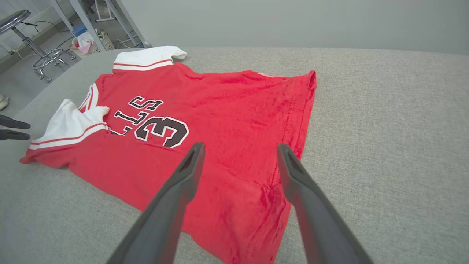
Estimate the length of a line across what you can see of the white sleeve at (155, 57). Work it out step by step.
True size ~ 16.5 cm
Endpoints: (113, 64), (186, 53)
Size in the image = sqrt((186 - 113)**2 + (64 - 53)**2) = 74 px
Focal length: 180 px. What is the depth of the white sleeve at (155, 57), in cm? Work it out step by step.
Depth = focal length * true size / size in the image = 180 * 16.5 / 74 = 40.1 cm
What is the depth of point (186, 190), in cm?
7.8
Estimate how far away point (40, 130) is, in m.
0.355
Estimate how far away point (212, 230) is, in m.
0.172
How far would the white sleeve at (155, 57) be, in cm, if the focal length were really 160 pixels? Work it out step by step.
Depth = focal length * true size / size in the image = 160 * 16.5 / 74 = 35.7 cm
